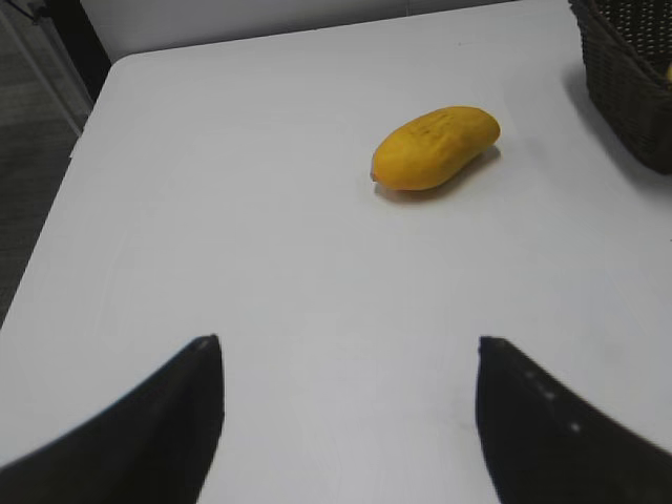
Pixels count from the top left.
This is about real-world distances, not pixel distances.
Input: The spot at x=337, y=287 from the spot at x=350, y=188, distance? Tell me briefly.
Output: Just about 11 centimeters.
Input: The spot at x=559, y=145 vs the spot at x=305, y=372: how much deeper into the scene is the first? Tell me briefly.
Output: Just about 12 centimeters.
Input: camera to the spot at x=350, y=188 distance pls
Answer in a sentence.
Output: It's 47 centimeters away.
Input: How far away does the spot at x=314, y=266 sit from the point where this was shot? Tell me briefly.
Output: 41 centimeters or so.
